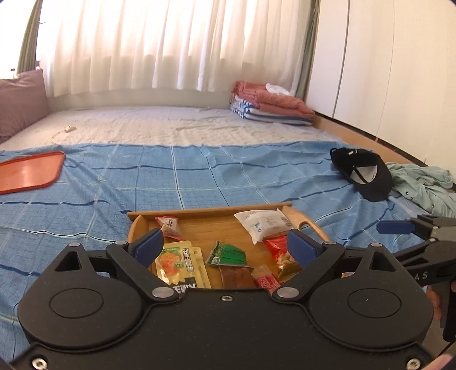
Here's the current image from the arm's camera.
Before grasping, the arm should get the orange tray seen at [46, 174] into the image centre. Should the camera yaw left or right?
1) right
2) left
2
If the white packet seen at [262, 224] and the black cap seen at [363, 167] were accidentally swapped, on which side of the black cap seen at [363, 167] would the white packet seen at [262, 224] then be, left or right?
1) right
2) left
1
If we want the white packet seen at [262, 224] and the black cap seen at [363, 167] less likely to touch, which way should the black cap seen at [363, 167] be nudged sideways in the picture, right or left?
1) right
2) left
1
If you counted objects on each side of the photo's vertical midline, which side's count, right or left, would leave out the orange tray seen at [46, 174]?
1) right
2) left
1
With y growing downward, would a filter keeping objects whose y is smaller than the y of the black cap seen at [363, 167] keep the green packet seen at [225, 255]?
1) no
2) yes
1
